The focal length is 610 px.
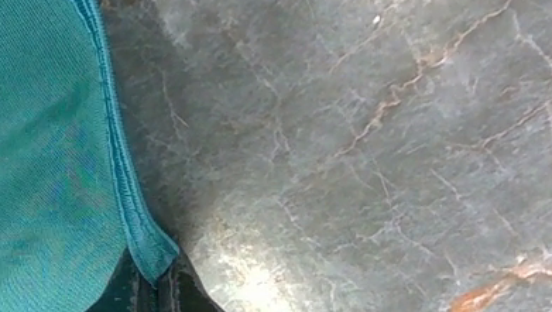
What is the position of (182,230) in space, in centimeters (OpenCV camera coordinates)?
(-2.2, 1.8, 14.3)

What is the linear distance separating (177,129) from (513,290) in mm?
91

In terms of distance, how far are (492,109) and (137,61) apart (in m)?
0.07

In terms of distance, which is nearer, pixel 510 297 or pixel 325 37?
pixel 325 37

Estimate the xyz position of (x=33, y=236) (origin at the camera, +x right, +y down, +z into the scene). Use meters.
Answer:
(-0.062, 0.020, 0.147)

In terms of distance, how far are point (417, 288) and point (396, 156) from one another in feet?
0.13

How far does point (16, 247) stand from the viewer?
148 mm

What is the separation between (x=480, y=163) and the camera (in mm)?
136

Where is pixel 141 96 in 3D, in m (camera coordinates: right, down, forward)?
(-0.028, -0.012, 0.123)

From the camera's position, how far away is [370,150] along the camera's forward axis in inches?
5.24

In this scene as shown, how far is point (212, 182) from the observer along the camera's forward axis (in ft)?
0.45

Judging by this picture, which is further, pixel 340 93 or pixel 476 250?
pixel 476 250

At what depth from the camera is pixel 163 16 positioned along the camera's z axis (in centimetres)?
11.4

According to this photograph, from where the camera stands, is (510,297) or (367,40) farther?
(510,297)

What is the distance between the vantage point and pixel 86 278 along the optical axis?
15.5cm

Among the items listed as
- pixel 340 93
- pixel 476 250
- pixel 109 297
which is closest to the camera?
pixel 109 297

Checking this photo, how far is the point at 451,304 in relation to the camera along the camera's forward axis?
0.525 ft

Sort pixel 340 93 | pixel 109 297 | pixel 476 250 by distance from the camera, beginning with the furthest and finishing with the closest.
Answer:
1. pixel 476 250
2. pixel 340 93
3. pixel 109 297

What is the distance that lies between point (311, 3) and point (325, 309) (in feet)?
0.27

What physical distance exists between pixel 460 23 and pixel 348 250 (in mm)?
57

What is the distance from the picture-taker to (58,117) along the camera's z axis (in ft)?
0.42

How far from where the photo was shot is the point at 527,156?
136 mm

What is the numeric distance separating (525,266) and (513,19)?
0.206 feet
